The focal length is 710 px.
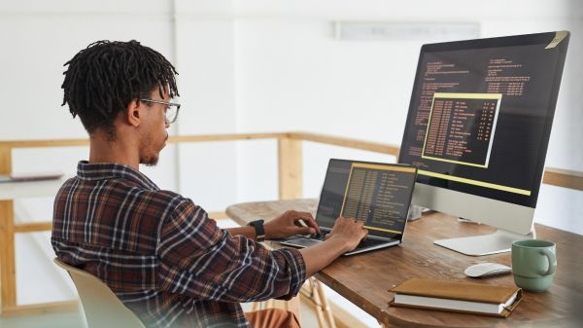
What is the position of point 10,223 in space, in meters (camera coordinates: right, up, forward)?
(-1.24, -0.26, 3.13)

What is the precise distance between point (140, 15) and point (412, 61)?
7.09 ft

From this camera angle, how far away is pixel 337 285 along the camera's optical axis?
1240mm

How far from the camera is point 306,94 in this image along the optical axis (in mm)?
5340

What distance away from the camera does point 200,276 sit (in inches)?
43.4

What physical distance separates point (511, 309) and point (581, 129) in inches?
24.6

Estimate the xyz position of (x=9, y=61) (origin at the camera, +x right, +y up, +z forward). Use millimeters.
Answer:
(-1809, 654, 4543)

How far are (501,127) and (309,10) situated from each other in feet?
13.2

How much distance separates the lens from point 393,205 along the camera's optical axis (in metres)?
1.57

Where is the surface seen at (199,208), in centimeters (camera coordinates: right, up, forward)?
(-14, -7, 112)

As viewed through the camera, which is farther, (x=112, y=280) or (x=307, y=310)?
(x=307, y=310)

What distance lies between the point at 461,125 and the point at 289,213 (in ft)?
1.42

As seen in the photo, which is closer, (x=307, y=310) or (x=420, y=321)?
(x=420, y=321)

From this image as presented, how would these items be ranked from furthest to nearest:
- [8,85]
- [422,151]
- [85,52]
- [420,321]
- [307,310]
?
[8,85] > [307,310] > [422,151] > [85,52] > [420,321]

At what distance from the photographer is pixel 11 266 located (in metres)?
3.14

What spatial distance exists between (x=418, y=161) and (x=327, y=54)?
3.78 m

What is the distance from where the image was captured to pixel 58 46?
4637 mm

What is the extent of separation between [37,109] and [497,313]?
413 centimetres

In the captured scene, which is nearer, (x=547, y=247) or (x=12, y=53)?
(x=547, y=247)

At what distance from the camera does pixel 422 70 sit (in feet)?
5.77

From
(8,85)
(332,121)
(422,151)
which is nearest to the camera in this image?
(422,151)

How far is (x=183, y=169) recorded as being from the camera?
4922 mm

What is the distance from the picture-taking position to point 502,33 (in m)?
5.82
